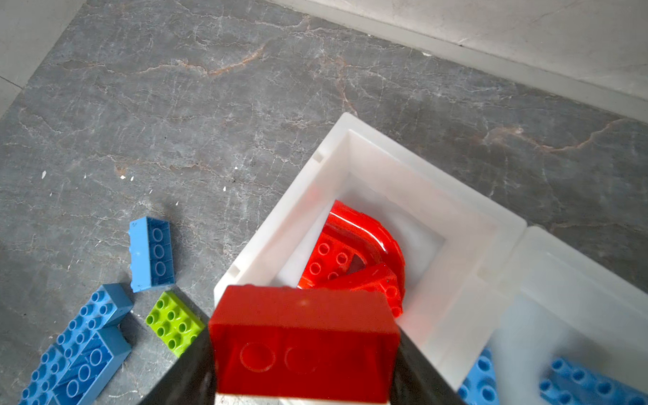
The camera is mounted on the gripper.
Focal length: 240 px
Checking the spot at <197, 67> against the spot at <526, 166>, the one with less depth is the spot at <526, 166>.
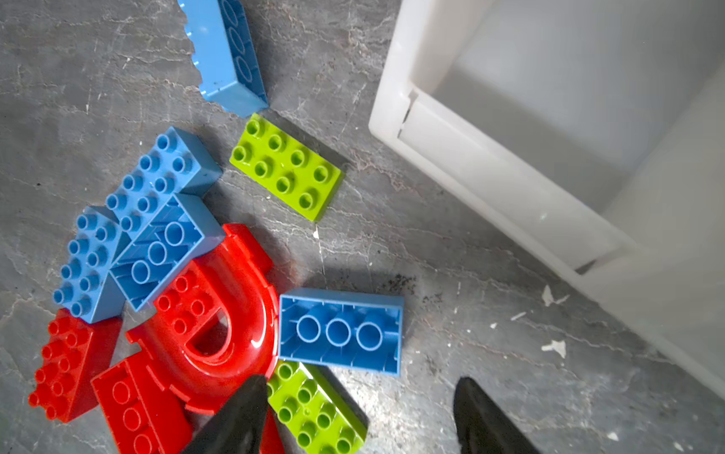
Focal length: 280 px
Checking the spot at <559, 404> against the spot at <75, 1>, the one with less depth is the spot at <559, 404>.
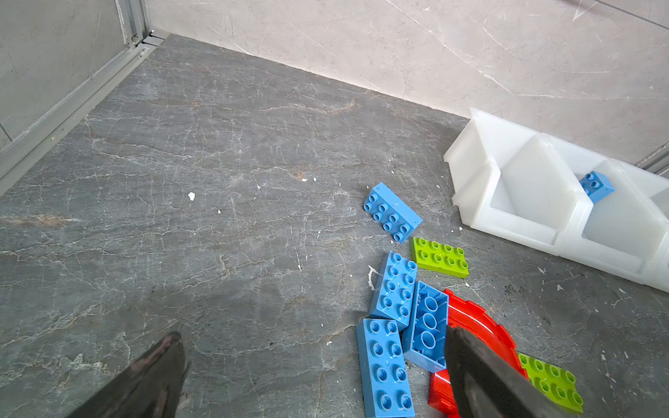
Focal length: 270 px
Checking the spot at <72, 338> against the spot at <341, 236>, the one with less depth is the spot at <72, 338>.
